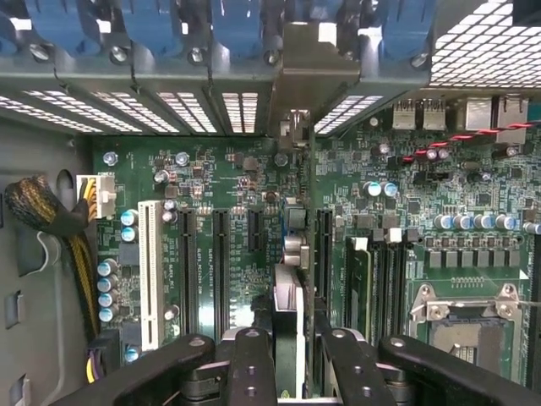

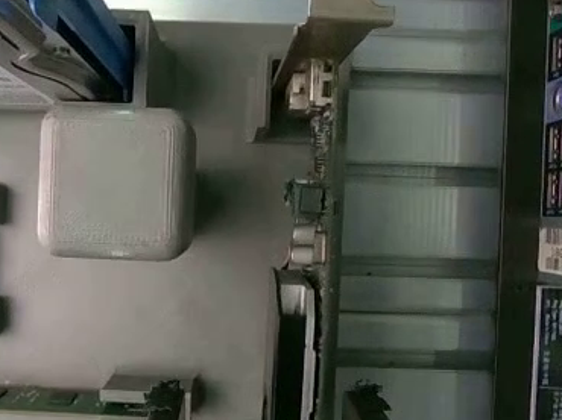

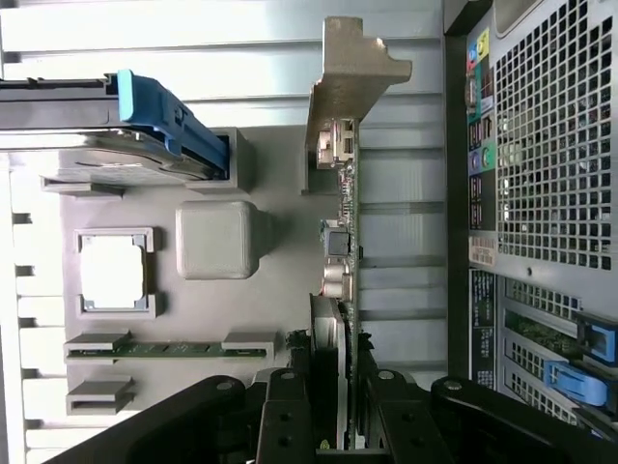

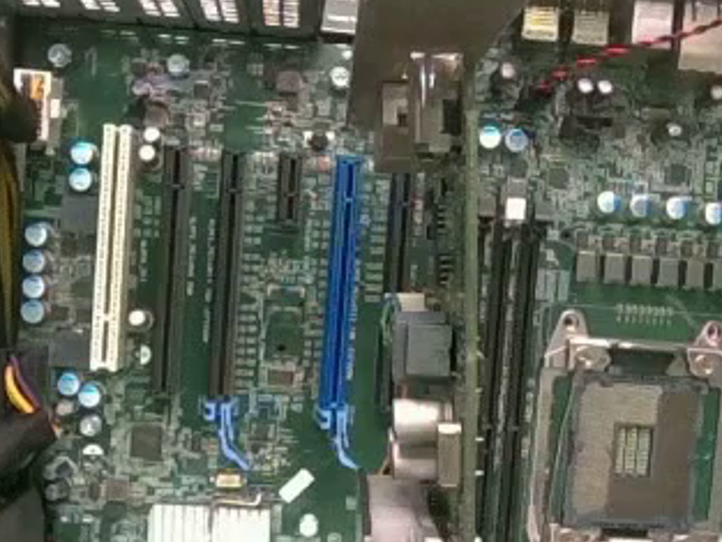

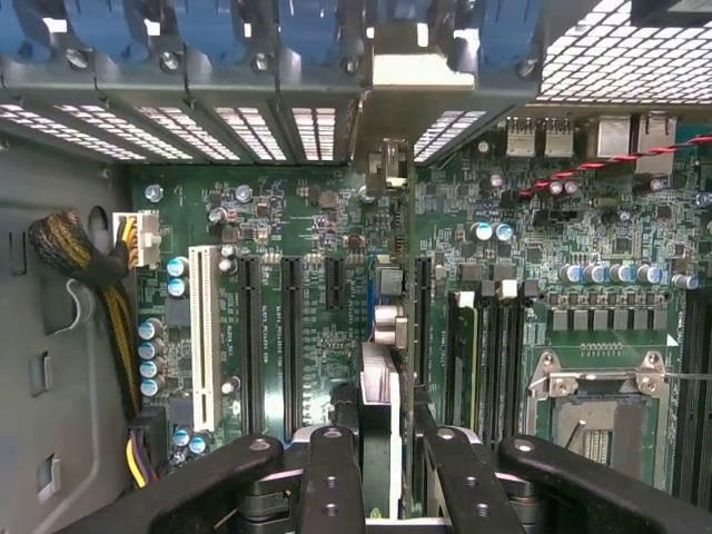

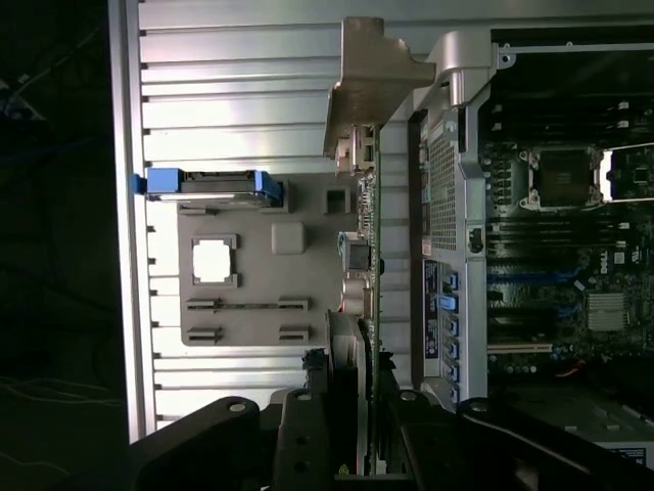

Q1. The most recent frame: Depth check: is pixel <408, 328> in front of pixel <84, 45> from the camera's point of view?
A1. yes

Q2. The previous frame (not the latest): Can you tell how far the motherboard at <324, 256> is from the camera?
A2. about 8.3 inches

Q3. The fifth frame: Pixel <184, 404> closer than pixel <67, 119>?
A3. no

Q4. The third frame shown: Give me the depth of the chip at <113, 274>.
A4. about 10.4 inches

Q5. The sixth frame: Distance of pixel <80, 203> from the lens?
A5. about 52.6 inches

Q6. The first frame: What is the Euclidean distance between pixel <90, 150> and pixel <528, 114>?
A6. about 10.3 inches

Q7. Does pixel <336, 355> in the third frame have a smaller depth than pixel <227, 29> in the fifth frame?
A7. no

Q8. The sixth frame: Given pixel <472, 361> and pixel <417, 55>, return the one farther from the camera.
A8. pixel <417, 55>

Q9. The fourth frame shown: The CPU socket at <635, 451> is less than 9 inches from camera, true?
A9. no

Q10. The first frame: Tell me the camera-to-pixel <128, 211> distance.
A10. about 7.5 inches

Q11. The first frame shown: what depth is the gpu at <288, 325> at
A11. about 4.7 inches

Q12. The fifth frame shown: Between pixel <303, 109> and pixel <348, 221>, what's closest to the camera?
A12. pixel <303, 109>

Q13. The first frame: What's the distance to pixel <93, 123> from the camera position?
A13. about 6.2 inches

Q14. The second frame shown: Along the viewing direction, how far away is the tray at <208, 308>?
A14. about 9.9 inches

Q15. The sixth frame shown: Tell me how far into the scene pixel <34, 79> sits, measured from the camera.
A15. about 52.8 inches

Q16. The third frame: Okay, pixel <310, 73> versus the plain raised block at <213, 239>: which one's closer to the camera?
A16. the plain raised block at <213, 239>

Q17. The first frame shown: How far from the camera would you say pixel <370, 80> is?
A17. about 3.7 inches

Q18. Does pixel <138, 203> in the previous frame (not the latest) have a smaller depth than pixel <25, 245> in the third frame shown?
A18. yes

